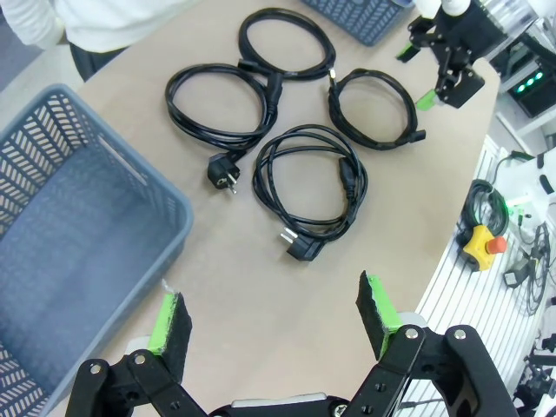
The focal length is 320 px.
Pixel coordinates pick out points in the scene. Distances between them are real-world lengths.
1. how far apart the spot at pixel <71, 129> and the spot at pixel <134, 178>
115 mm
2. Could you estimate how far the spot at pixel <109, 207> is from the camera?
354 mm
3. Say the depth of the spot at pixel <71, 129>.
312 mm
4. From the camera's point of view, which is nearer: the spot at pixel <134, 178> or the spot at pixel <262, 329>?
the spot at pixel <134, 178>
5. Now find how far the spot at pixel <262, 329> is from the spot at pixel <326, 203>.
187 mm
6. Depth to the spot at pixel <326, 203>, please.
429 mm
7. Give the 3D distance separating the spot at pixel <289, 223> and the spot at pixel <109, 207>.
231 mm
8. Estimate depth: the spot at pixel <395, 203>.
458 mm
